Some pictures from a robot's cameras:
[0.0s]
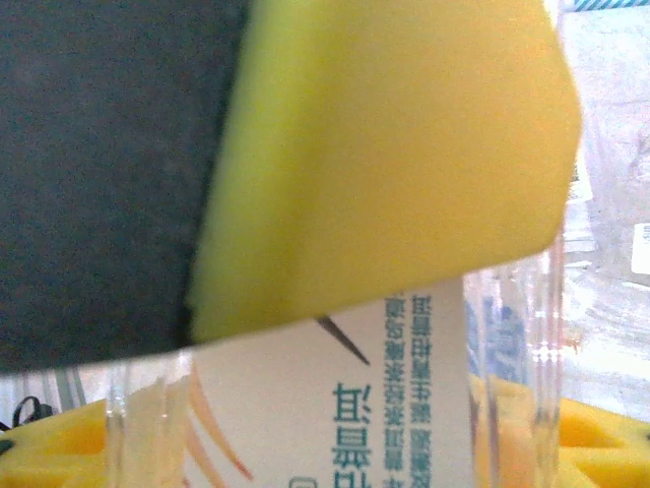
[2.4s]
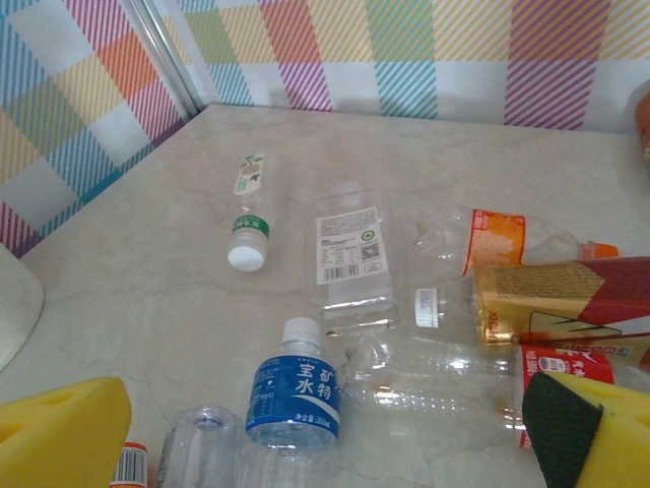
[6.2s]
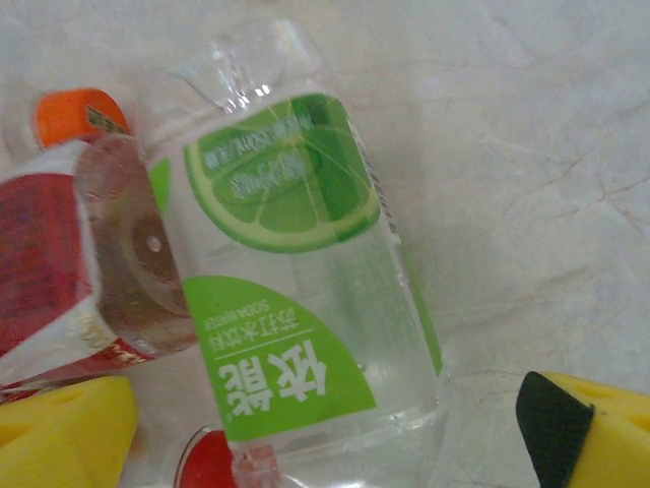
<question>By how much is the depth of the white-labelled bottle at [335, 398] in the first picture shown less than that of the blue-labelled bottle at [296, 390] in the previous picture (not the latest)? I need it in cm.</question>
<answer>20.2 cm.</answer>
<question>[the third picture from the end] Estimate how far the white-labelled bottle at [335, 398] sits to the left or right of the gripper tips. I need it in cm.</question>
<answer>Right: 0.1 cm.</answer>
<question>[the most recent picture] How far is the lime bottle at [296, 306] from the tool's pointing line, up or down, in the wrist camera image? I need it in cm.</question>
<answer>Up: 2.1 cm.</answer>
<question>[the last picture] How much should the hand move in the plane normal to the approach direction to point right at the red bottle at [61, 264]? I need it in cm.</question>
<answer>Left: 6.4 cm, up: 2.6 cm.</answer>
